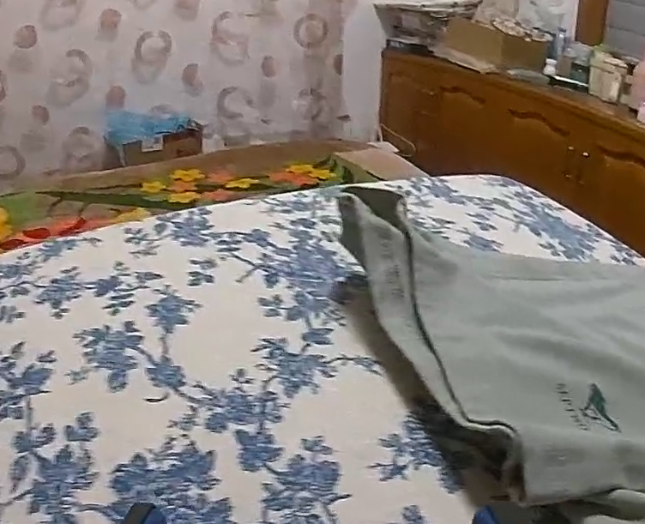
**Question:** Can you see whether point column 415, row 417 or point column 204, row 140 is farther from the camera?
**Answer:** point column 204, row 140

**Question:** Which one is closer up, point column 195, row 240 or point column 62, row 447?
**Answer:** point column 62, row 447

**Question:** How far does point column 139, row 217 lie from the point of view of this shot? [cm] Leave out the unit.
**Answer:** 109.6

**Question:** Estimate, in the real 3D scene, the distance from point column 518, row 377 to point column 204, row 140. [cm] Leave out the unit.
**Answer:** 201.0

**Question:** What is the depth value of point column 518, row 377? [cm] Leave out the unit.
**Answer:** 23.2

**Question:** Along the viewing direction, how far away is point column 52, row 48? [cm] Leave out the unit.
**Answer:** 168.5

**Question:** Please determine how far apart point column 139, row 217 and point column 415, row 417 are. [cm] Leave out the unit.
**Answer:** 98.5

